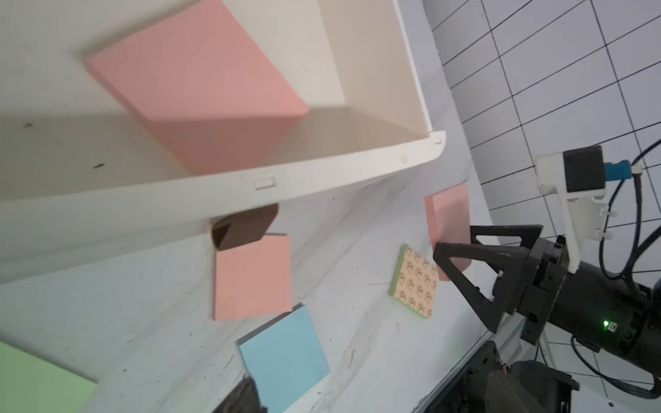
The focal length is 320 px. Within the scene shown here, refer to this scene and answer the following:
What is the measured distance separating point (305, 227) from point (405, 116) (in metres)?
0.213

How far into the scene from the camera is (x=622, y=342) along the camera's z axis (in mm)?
205

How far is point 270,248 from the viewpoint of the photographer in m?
0.352

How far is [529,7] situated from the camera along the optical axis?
54.5cm

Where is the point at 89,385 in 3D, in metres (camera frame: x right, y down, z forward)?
(-0.174, 0.123, 0.255)

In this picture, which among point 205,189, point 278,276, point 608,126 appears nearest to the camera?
point 205,189

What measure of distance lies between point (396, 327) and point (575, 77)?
0.505 m

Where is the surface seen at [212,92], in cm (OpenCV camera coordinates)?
(-6.0, -5.6, 17.5)

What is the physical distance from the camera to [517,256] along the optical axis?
0.231 metres

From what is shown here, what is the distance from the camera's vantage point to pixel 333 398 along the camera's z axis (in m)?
0.358

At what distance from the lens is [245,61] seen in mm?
187

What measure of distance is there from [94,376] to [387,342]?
30.2cm

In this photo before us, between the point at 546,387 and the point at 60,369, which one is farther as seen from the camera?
the point at 546,387

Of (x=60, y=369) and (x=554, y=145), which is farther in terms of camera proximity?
(x=554, y=145)

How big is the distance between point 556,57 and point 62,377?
2.458ft

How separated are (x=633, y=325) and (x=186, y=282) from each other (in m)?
0.362

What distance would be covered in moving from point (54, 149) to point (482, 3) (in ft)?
2.373

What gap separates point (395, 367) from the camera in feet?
1.361

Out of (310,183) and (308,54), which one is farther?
(308,54)

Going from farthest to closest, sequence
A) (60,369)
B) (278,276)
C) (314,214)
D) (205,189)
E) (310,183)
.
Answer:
(314,214)
(278,276)
(60,369)
(310,183)
(205,189)

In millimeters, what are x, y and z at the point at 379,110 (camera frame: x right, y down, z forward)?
(35, -62, 219)

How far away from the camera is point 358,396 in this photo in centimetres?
37.5

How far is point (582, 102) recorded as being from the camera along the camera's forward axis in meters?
0.509
